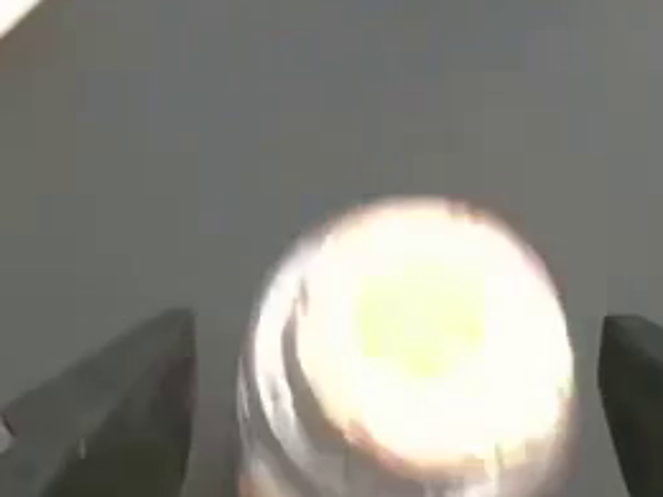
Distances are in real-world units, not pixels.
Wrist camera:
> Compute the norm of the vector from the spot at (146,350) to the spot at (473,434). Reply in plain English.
The vector from the spot at (146,350) to the spot at (473,434) has a length of 3.7 cm.
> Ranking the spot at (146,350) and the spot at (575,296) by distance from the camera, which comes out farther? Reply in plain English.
Given the spot at (146,350) and the spot at (575,296), the farther one from the lens is the spot at (575,296).
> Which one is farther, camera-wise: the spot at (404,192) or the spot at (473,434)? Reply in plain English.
Out of the spot at (404,192) and the spot at (473,434), the one further from the camera is the spot at (404,192).
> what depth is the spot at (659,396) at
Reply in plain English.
The spot at (659,396) has a depth from the camera of 9.1 cm.
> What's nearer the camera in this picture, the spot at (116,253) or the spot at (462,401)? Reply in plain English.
In the depth comparison of the spot at (116,253) and the spot at (462,401), the closer one is the spot at (462,401).
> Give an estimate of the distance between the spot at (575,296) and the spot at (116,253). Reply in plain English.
Measured point to point, the spot at (575,296) and the spot at (116,253) are 8.8 cm apart.
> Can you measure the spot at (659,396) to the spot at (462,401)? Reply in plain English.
The spot at (659,396) and the spot at (462,401) are 2.7 cm apart.
